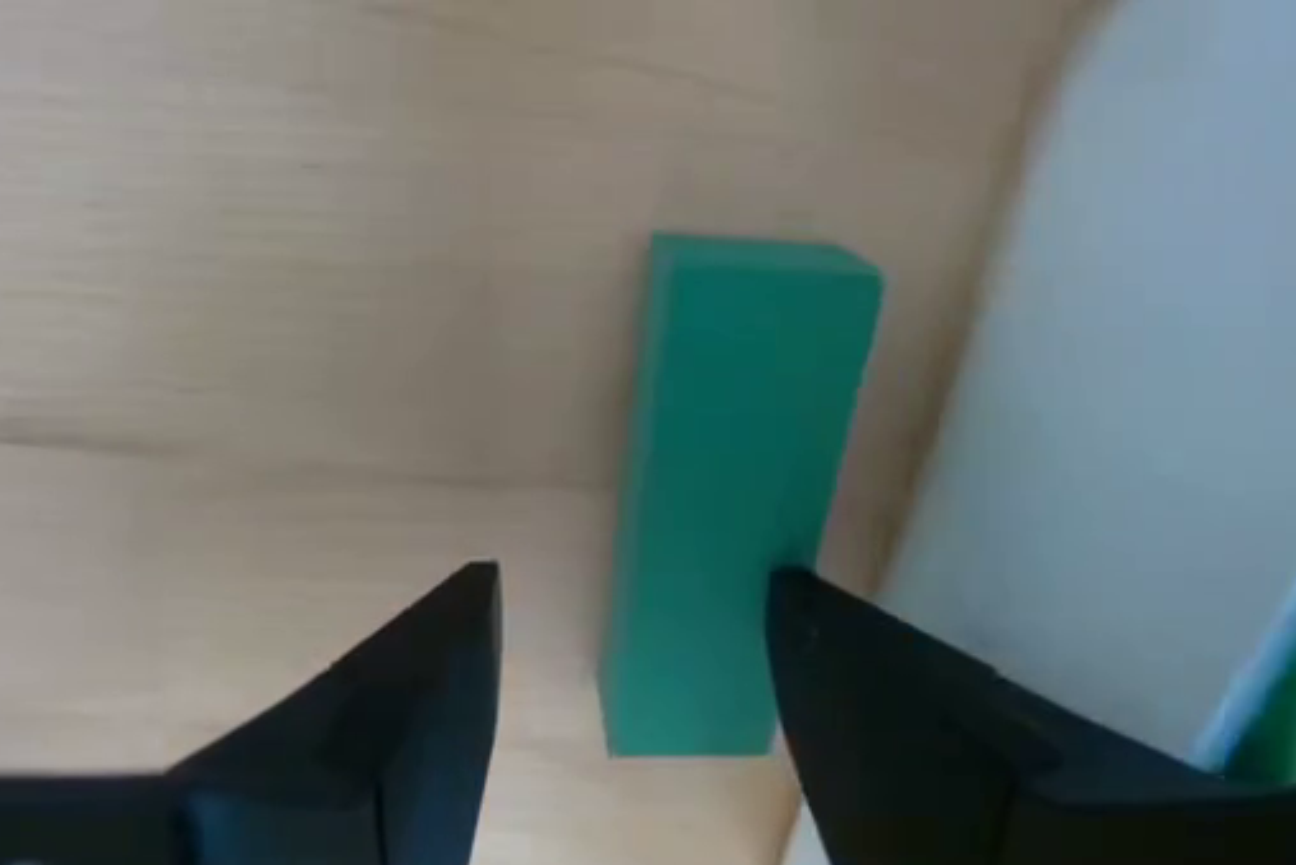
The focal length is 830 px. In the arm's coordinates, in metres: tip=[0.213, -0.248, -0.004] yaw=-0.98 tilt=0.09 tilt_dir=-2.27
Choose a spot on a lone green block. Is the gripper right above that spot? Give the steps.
Lone green block: at (736, 483)
Going straight down, the gripper lands at: (651, 593)
Offset right in the picture ≈ 0.010 m
Offset up in the picture ≈ 0.016 m
Picture right, in the arm's axes = (cos(yaw), sin(yaw)) = (cos(-0.98), sin(-0.98)) = (0.557, -0.830)
Picture up, in the arm's axes = (-sin(yaw), cos(yaw)) = (0.830, 0.557)
Move = offset right * picture right + offset up * picture up = 0.010 * (0.557, -0.830) + 0.016 * (0.830, 0.557) = (0.019, 0.001) m
New position = tip + move = (0.213, -0.248) + (0.019, 0.001) = (0.232, -0.247) m
Length of the move = sqrt(0.019^2 + 0.001^2) = 0.019 m
Lined up (within 0.02 m)? 0.019 < 0.02, so yes
